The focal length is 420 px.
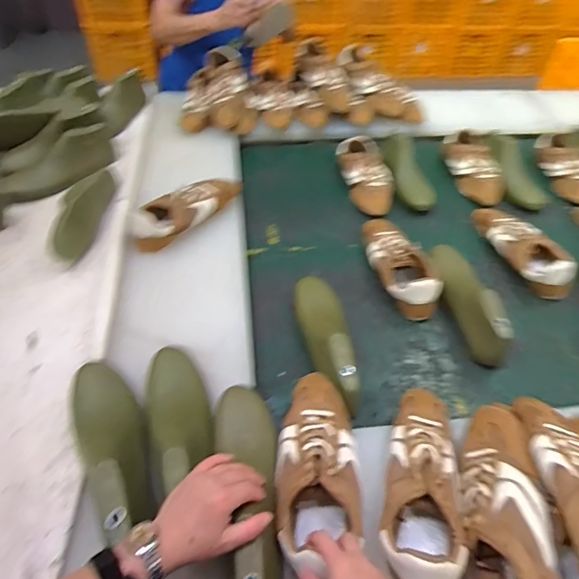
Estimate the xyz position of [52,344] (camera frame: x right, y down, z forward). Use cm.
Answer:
(-39.6, 9.0, 70.6)

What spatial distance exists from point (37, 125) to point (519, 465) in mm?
1182

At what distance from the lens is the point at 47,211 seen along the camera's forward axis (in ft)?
2.748

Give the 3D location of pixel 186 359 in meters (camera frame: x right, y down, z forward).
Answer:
(-0.157, 0.104, 0.649)

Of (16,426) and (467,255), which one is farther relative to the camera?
(467,255)

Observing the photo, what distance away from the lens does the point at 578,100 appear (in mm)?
1512

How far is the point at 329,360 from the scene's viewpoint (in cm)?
67.9

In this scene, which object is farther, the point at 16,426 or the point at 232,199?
the point at 232,199

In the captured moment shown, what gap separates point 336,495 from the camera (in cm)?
53.7

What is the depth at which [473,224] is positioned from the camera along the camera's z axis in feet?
3.234

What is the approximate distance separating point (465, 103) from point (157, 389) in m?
1.399

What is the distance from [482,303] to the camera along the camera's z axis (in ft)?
2.446

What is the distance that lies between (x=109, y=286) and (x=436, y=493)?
607 millimetres

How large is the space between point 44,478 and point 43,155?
676 millimetres

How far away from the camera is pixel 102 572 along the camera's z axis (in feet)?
1.343

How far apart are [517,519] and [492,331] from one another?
0.313m

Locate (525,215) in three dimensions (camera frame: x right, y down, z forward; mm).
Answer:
(586, -187, 1035)

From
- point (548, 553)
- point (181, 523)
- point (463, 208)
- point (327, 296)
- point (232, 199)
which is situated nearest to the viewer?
point (181, 523)

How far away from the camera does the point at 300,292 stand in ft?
2.615

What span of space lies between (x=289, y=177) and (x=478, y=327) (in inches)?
25.35

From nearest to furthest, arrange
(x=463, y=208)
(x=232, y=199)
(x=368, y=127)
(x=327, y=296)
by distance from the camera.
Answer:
(x=327, y=296), (x=232, y=199), (x=463, y=208), (x=368, y=127)

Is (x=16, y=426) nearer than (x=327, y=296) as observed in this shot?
Yes

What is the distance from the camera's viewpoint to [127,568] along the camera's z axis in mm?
412
